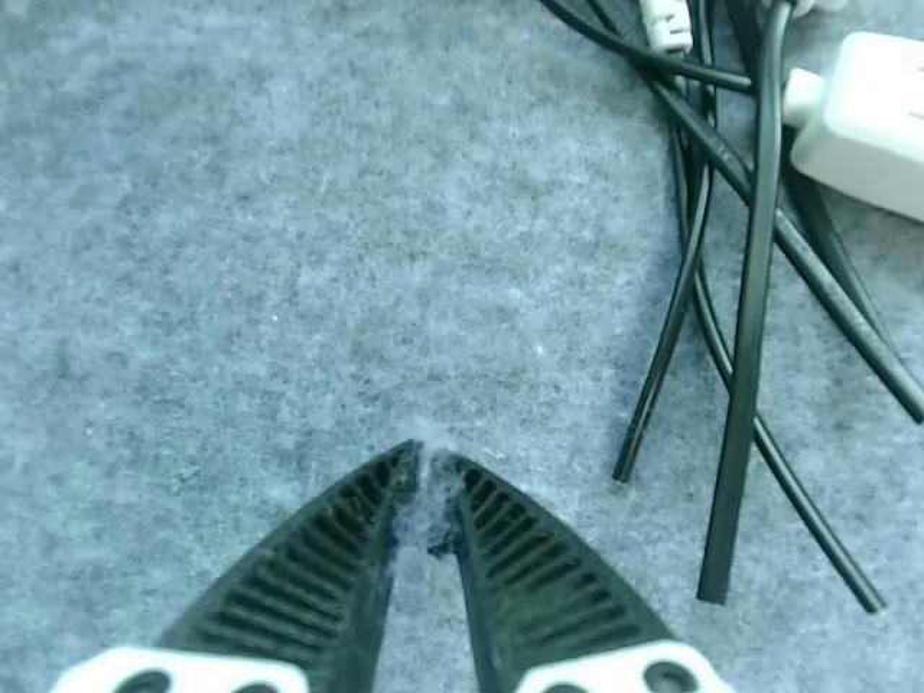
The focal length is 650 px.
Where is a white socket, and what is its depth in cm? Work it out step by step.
Location: (866, 124)
Opposite edges: (853, 33), (853, 197)
Size in the image = 197 − 33 = 164 px
Real size ≈ 3.4 cm
Depth = focal length × real size ÷ size in the image = 650 × 3.4 ÷ 164 = 13.5 cm
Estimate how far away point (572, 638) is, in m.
0.083
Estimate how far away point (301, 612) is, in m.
0.086
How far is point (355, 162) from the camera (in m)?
0.157
